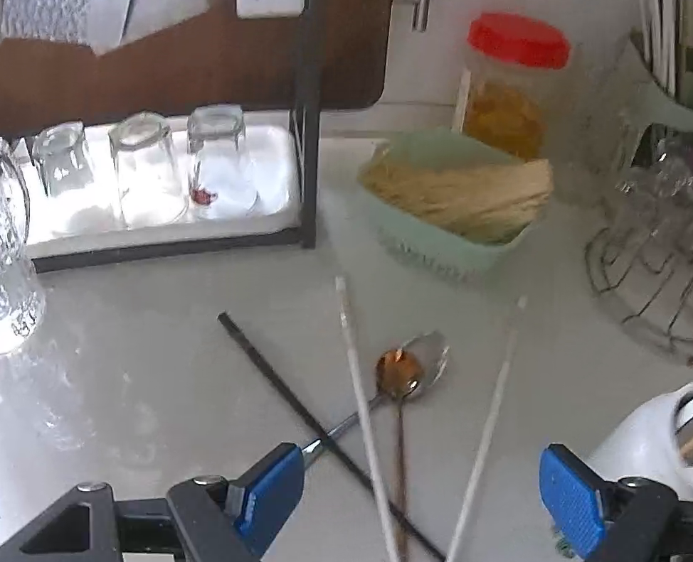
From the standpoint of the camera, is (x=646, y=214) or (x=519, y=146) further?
(x=519, y=146)

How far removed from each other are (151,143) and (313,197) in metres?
0.143

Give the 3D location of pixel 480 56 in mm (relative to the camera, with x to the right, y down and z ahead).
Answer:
(111, -200, 431)

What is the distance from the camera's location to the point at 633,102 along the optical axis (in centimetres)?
45.3

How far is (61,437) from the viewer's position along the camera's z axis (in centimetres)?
31.3

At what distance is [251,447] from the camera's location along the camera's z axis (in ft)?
1.050

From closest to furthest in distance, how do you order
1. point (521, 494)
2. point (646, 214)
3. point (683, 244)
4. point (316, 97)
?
point (521, 494) < point (316, 97) < point (646, 214) < point (683, 244)

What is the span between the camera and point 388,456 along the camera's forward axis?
320mm

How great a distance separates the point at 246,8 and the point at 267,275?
0.669 ft

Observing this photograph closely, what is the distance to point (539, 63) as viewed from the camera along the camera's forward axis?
414 mm

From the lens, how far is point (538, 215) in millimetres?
381

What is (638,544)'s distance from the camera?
0.066m

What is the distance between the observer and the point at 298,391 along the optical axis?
13.79 inches

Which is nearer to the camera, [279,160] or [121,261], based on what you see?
[121,261]

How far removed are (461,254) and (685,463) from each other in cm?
22.6

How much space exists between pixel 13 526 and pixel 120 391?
12.2 centimetres

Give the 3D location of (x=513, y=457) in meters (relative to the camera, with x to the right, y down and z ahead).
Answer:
(0.107, 0.114, 0.321)

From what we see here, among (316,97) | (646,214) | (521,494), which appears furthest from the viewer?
(646,214)

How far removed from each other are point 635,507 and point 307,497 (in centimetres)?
25.0

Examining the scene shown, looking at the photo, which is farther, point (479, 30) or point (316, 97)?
point (479, 30)

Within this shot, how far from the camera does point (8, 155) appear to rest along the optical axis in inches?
13.91

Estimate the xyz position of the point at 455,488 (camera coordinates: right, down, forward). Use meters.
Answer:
(0.065, 0.127, 0.306)

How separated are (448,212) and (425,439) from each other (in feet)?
0.575
